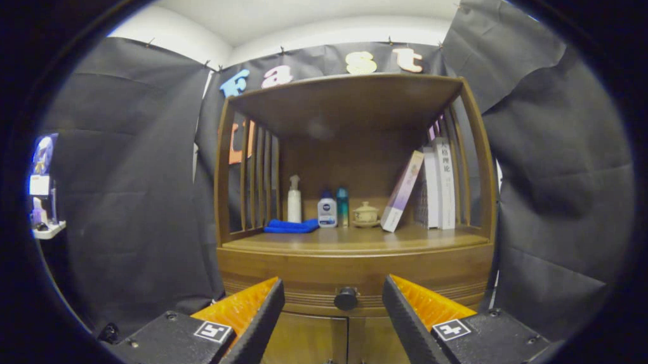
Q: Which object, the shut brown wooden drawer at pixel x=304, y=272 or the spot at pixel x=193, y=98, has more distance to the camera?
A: the spot at pixel x=193, y=98
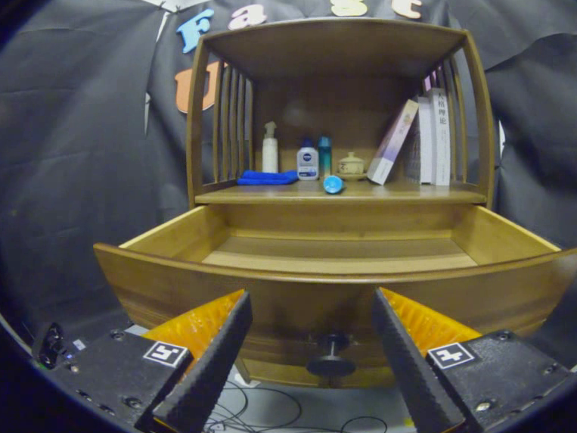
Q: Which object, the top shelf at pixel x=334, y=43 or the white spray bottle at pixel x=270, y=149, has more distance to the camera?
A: the white spray bottle
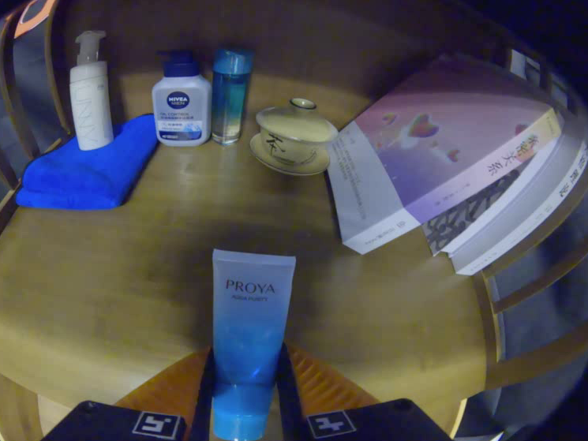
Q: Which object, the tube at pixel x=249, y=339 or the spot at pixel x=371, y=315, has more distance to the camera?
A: the spot at pixel x=371, y=315
